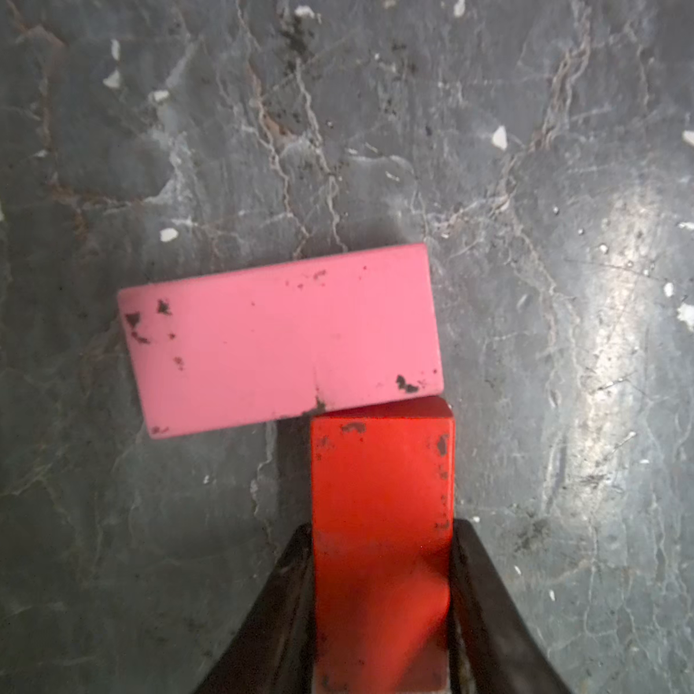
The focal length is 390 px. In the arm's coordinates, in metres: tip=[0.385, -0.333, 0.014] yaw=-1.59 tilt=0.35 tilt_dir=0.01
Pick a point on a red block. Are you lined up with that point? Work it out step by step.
Red block: at (380, 480)
Spot straight below the gripper: (384, 551)
Gap right in the image ~ 0.000 m
Gap up in the image ~ 0.026 m
Image right, in the arm's axes = (cos(yaw), sin(yaw)) = (cos(-1.59), sin(-1.59)) = (-0.019, -1.000)
Image up, in the arm's axes = (-sin(yaw), cos(yaw)) = (1.000, -0.019)
Move = gap right * image right + gap up * image up = 0.000 * (-0.019, -1.000) + 0.026 * (1.000, -0.019) = (0.026, 0.000) m
Target = tip + move = (0.385, -0.333) + (0.026, 0.000) = (0.411, -0.333) m
Distance to move = sqrt(0.026**2 + 0.000**2) = 0.026 m
Lined up (within 0.02 m)? 0.026 >= 0.02, so no
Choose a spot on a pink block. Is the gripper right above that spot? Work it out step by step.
Pink block: at (280, 340)
Spot straight below the gripper: (384, 551)
Gap right in the image ~ -0.019 m
Gap up in the image ~ 0.051 m
Image right, in the arm's axes = (cos(yaw), sin(yaw)) = (cos(-1.59), sin(-1.59)) = (-0.019, -1.000)
Image up, in the arm's axes = (-sin(yaw), cos(yaw)) = (1.000, -0.019)
Move = gap right * image right + gap up * image up = -0.019 * (-0.019, -1.000) + 0.051 * (1.000, -0.019) = (0.051, 0.018) m
Target = tip + move = (0.385, -0.333) + (0.051, 0.018) = (0.436, -0.315) m
Distance to move = sqrt(0.051**2 + 0.018**2) = 0.054 m
Lined up (within 0.02 m)? 0.054 >= 0.02, so no
